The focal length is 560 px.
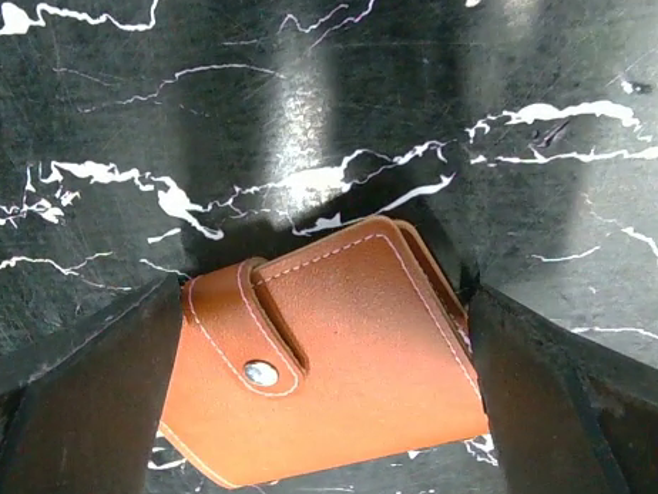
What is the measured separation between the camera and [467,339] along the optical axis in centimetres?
14.5

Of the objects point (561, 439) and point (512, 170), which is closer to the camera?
point (561, 439)

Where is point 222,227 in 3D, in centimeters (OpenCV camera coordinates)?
(-2.9, -0.5, 15.1)

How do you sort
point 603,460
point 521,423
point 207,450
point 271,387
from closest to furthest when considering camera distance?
point 603,460 → point 521,423 → point 271,387 → point 207,450

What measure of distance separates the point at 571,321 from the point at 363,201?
0.066 m

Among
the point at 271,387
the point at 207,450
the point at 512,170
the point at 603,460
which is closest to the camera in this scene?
the point at 603,460

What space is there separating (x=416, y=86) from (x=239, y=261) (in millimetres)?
69

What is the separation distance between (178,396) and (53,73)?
0.097 m

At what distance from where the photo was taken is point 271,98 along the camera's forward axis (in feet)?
0.419

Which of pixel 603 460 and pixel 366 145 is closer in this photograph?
pixel 603 460

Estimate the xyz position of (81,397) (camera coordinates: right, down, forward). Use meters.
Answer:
(-0.040, 0.025, 0.092)

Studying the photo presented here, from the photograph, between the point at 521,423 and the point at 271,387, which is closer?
the point at 521,423

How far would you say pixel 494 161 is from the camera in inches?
5.05

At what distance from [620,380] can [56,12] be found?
0.134 m

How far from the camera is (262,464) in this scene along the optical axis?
0.186 m

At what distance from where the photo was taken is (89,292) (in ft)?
0.569

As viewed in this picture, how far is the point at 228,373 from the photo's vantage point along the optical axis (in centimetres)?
16.0

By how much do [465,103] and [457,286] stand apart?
0.169 feet

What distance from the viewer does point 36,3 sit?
4.85 inches

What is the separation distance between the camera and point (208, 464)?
0.190 m

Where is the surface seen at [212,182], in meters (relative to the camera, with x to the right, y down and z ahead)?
(-0.030, -0.017, 0.144)

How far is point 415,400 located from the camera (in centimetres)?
15.6
